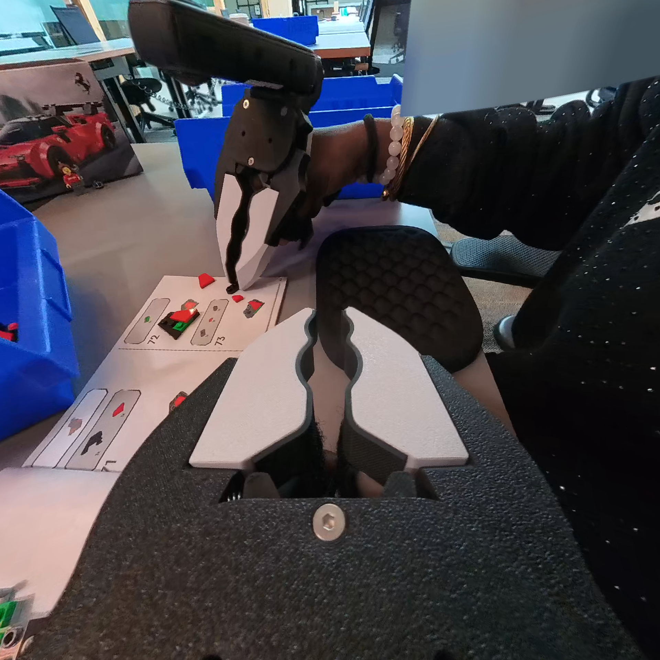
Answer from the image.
Estimate how far from the lens the point at x=130, y=147 is. Report lengths in millimeters. Just the number.
Answer: 461
What's the spatial distance between the point at x=10, y=659 and the point at x=459, y=300? Report lengths in millimeters. Just the number.
Answer: 286
between the point at x=459, y=300 and the point at x=530, y=117 which is further from camera
Answer: point at x=530, y=117
Of the point at x=116, y=460 and the point at x=10, y=659, which is a longer way from the camera?
Answer: point at x=116, y=460
